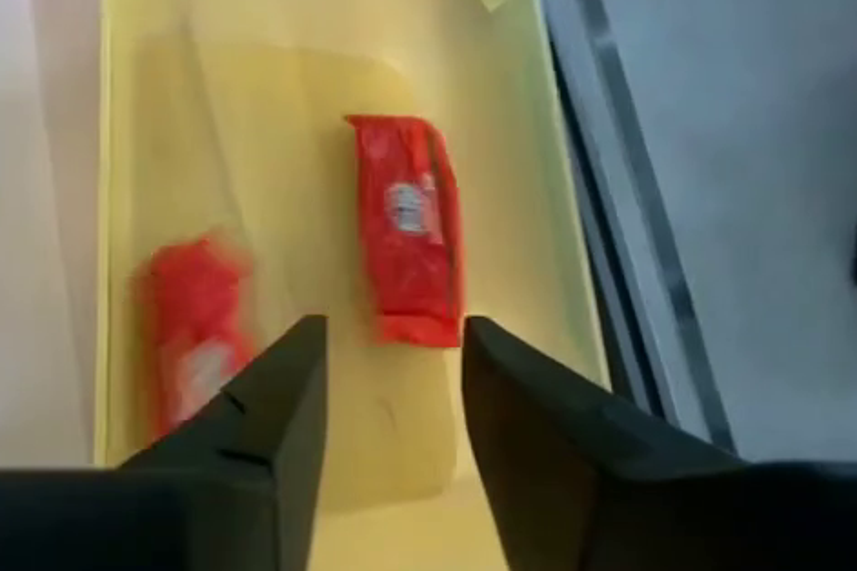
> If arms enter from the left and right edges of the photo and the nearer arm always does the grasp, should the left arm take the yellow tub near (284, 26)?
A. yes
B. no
A.
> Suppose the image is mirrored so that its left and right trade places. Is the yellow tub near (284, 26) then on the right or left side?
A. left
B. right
B.
